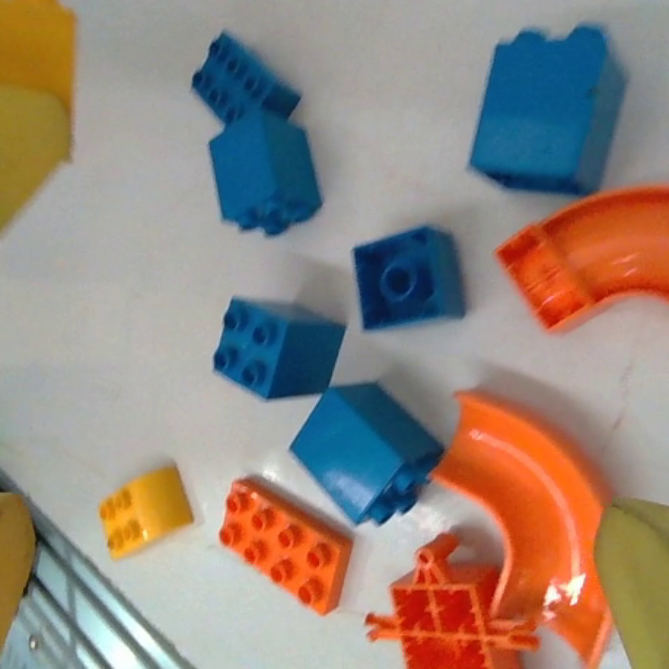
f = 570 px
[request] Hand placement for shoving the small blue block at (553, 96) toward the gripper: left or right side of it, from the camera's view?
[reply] Right
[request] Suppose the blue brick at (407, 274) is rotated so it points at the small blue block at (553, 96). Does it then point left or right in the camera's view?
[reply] Right
